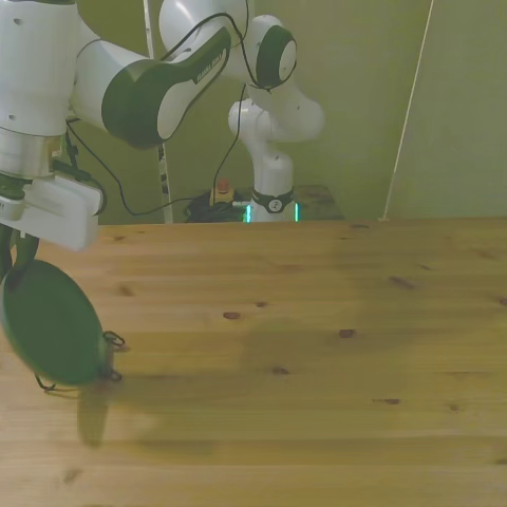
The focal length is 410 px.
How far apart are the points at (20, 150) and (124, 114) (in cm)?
11.3
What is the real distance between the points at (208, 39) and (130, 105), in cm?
17.8
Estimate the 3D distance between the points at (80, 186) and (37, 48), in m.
0.142
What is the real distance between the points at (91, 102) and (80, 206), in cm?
11.4
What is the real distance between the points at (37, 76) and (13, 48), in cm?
2.9
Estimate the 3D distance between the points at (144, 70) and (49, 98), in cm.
10.1
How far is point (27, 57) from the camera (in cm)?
38.2
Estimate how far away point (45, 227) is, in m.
0.478
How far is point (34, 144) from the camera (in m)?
0.426
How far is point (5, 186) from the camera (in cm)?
47.0
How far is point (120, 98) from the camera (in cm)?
42.9
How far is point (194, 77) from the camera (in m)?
0.494
